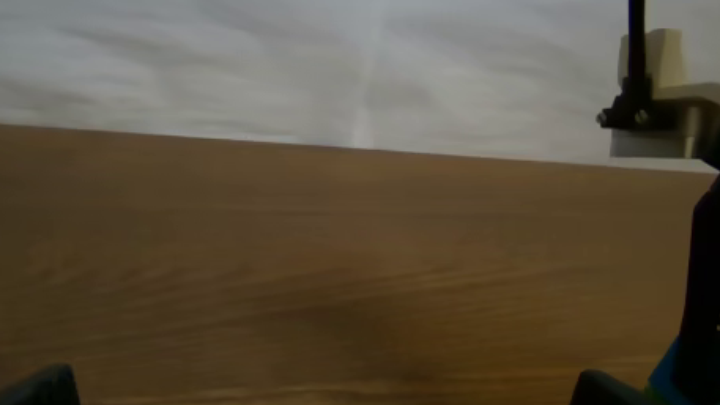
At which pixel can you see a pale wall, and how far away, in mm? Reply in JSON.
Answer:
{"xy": [219, 22], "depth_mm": 551}

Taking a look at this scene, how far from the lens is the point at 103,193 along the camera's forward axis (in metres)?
0.457

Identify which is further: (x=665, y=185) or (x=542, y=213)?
(x=665, y=185)

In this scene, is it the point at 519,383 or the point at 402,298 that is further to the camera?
the point at 402,298

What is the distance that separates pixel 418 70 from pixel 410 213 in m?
0.203

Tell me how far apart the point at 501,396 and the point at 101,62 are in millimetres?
503

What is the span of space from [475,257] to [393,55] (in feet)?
0.902

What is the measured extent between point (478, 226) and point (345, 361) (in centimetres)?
27.1

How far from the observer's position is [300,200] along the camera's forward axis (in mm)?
527

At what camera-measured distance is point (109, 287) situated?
13.92 inches

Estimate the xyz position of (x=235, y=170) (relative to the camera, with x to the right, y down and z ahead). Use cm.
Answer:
(-13.7, -3.5, 55.3)

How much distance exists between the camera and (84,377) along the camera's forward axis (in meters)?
0.284

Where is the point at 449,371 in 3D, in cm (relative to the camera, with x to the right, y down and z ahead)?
(6.2, 11.9, 36.2)

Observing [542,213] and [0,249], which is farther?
[542,213]

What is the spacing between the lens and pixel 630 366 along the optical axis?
0.414 metres

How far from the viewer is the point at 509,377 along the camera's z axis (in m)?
0.370

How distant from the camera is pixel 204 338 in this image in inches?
13.15

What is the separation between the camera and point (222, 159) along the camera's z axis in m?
0.570
